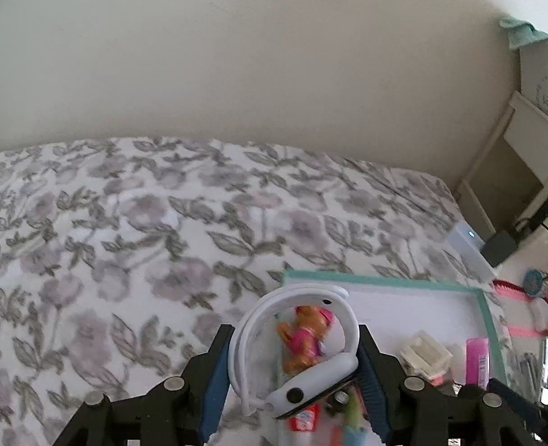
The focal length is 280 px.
Now determine: the spot at pixel (56, 298) or the spot at pixel (118, 53), which is farther from the camera?
I'd go with the spot at pixel (118, 53).
Estimate, in the real 3D scene, the distance from the spot at pixel (118, 53) to the spot at pixel (401, 41). (Unit: cm) Roughly is fine.
Looks like 51cm.
Work out how far the spot at pixel (101, 197) is from the spot at pixel (56, 298). (Unit: cm) Roughly is fine.
I'd say 16cm.
How far does the camera sit from the spot at pixel (350, 335)? (Unit: cm) Roughly is fine.
Depth: 10cm.
So how far away from us is the spot at pixel (101, 197) in this picture? (Unit: cm) Roughly is fine.
Somewhere near 36cm.
